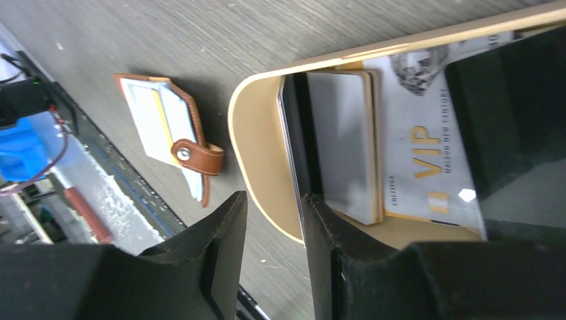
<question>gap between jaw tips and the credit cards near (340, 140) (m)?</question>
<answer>approx. 0.050 m</answer>
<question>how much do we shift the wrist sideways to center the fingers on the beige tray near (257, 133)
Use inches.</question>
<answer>left: 0.4 in</answer>
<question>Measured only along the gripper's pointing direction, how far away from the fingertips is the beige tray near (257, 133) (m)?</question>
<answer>approx. 0.046 m</answer>
